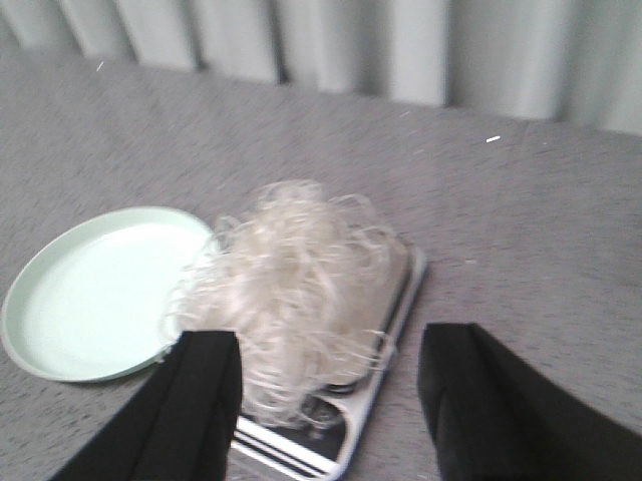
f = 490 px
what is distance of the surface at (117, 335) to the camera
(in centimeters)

40.7 centimeters

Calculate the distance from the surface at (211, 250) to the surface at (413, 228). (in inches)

7.5 inches

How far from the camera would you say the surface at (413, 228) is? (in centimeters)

46.9 centimeters

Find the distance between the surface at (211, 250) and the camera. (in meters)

0.443 meters

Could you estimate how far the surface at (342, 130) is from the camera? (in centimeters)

58.5 centimeters

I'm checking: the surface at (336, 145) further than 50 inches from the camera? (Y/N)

N

